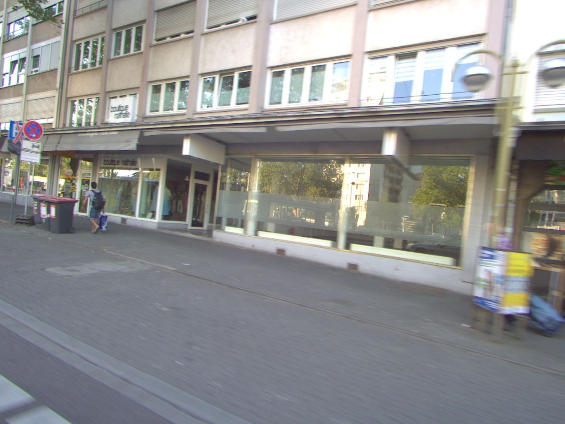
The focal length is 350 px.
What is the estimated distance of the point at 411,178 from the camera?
13.1 meters

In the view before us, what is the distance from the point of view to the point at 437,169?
417 inches

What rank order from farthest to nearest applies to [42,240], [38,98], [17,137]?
[38,98] → [17,137] → [42,240]

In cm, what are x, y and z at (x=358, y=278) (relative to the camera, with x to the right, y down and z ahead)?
(190, 161, 869)

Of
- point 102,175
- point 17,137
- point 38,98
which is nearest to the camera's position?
point 17,137

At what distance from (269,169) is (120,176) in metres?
7.86

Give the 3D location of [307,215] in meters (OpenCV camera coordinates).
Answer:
(0.75, 0.11, 10.53)

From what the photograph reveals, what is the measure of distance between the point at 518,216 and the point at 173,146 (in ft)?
37.3

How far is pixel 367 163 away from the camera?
10.9 metres

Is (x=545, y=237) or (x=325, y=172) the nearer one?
(x=545, y=237)

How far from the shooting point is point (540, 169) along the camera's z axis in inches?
303

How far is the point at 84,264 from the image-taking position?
23.6ft

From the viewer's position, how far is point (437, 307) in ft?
21.9

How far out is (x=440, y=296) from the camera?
7.69 m

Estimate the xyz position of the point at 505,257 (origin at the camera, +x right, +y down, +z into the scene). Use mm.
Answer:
(3123, 609, 4922)

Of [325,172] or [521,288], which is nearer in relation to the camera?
[521,288]

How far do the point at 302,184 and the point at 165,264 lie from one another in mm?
11282

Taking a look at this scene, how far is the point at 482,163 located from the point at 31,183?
21.3 m

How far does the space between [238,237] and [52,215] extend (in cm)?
572

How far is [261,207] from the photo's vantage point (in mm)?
11352

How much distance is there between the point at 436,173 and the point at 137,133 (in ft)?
32.0

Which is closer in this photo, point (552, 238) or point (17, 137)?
point (552, 238)

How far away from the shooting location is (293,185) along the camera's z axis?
17252 mm
